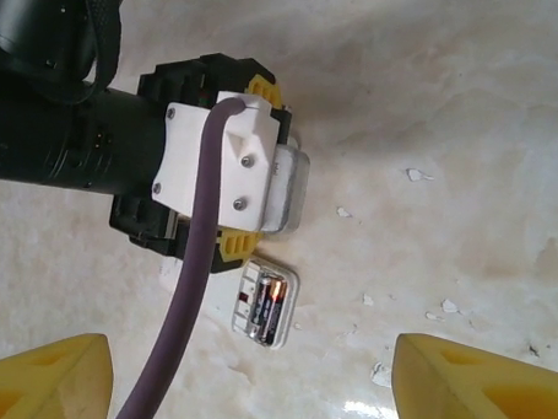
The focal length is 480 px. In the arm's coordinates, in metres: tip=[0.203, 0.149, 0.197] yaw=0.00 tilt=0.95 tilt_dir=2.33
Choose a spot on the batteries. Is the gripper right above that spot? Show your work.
Batteries: pixel (270, 306)
Going straight down, the gripper lands at: (525, 299)
Offset right in the picture ≈ -0.150 m
Offset up in the picture ≈ -0.010 m
Picture right, in the arm's axes = (cos(yaw), sin(yaw)) = (cos(0.00), sin(0.00)) = (1.000, 0.000)
Picture up, in the arm's axes = (-sin(yaw), cos(yaw)) = (0.000, 1.000)
Move = offset right · picture right + offset up · picture up = -0.150 · (1.000, 0.000) + (-0.010) · (0.000, 1.000) = (-0.150, -0.010) m
New position = tip + move = (0.203, 0.149) + (-0.150, -0.010) = (0.053, 0.139) m
Distance to move = √((-0.150)² + (-0.010)²) = 0.150 m
Lined up (within 0.02 m)? 0.150 ≥ 0.02, so no
